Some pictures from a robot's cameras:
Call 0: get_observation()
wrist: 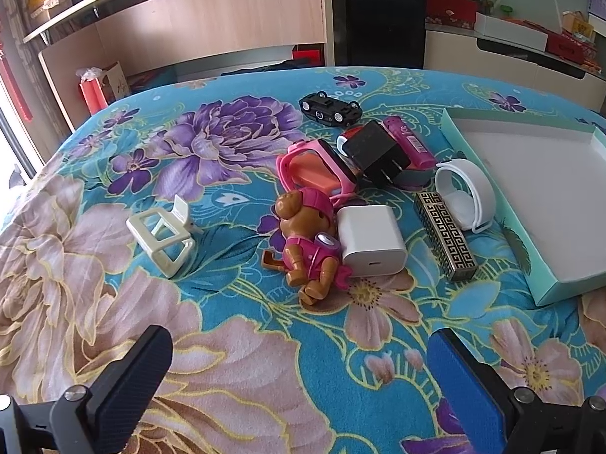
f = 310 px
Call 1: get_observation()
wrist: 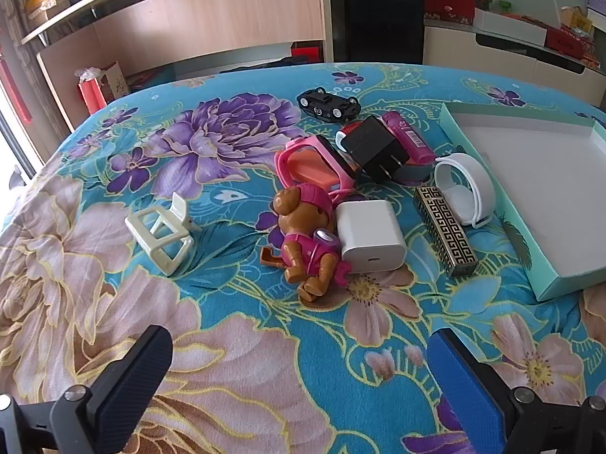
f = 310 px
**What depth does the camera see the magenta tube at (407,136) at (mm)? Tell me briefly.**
Maybe 254 millimeters.

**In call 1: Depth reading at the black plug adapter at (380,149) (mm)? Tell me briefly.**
Approximately 229 millimeters.

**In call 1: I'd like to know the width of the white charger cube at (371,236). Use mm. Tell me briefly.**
Best guess: 41 millimeters.

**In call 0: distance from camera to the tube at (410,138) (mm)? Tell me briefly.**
257 millimeters, roughly.

